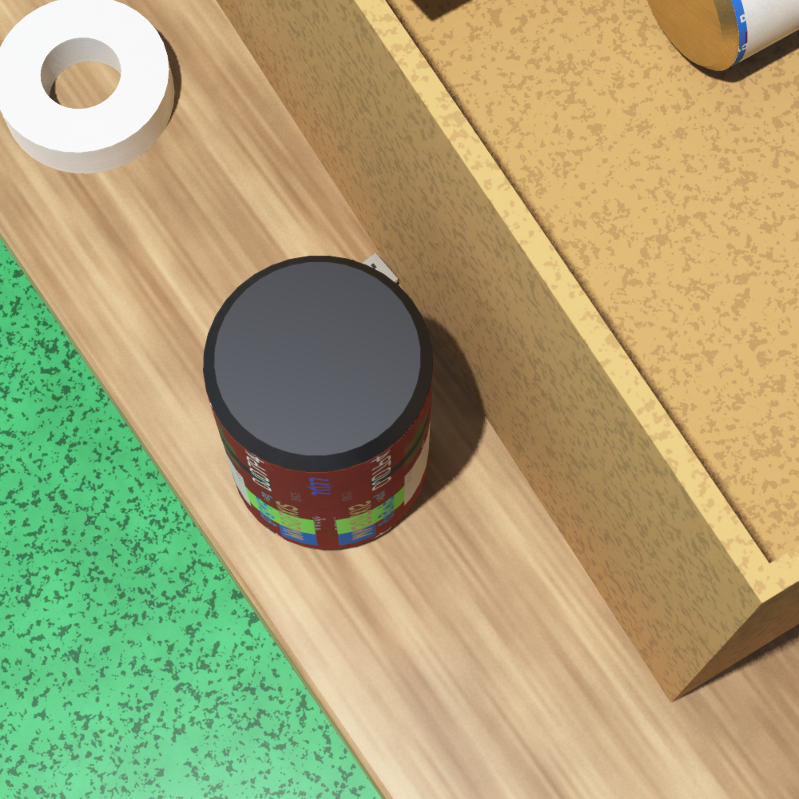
1. depth of the can at [322, 399]
Round it.
Approximately 56 centimeters.
2. distance camera the point at [180, 63]
Round it.
Approximately 72 centimeters.
3. what is distance between the can at [322, 399] and the point at [180, 63]
Round it.
Approximately 22 centimeters.
4. Tell me the distance between the point at [386, 323] and the point at [250, 297]. Round it.
Approximately 4 centimeters.
5. Taking depth into account, what's the distance between the point at [279, 513] and the point at [701, 338]? Round it.
Approximately 18 centimeters.
6. Report the depth value at the point at [250, 297]. Round it.
Approximately 57 centimeters.
7. Please report the distance between the lens and the point at [701, 338]. Round it.
Approximately 68 centimeters.
8. Which is closer: the point at [386, 323], the point at [193, 518]?
The point at [386, 323].
